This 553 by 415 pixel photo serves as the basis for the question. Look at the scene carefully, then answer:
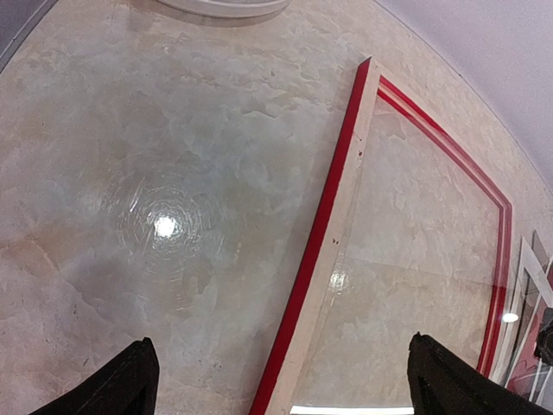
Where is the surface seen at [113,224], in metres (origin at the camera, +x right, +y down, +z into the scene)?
(-0.099, 0.010, 0.166)

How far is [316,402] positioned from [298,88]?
255mm

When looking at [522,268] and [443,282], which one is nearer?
[443,282]

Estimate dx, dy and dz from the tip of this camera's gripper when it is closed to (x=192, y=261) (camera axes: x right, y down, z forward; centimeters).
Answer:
(-5.4, -1.7, 9.0)

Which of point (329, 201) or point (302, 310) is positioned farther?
point (329, 201)

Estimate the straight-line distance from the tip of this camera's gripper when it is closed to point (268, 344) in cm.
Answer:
11.1

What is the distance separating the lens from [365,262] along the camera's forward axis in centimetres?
24.5

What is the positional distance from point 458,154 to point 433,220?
111 mm

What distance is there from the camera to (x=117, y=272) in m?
0.163

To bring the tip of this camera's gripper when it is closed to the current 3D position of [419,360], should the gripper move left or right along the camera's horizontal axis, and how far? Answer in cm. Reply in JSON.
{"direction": "right", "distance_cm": 4.5}

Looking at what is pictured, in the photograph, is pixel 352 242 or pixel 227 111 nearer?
pixel 227 111

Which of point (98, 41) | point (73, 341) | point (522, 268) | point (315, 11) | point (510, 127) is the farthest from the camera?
point (510, 127)

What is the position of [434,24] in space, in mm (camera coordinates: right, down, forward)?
(234, -273, 356)

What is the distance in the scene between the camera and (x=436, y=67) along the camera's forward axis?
36.5 cm

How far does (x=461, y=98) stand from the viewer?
0.382 metres

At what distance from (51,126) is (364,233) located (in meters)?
0.249

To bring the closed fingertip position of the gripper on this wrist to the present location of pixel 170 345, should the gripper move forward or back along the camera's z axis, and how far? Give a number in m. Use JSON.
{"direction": "forward", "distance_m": 0.074}

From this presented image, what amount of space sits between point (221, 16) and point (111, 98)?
117 millimetres

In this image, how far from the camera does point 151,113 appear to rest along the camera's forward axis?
0.186 metres

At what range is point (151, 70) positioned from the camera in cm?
19.0

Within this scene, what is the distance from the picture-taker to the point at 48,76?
15.5cm

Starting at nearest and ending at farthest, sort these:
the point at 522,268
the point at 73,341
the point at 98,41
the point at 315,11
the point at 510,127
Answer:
the point at 73,341
the point at 98,41
the point at 315,11
the point at 522,268
the point at 510,127

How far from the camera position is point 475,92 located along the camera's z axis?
420 mm

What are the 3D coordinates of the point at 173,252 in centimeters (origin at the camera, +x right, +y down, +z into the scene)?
(-6.4, 2.8, 18.0)

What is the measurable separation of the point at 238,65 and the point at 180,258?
0.152 metres

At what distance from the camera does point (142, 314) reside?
165 mm

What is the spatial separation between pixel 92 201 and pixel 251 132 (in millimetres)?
120
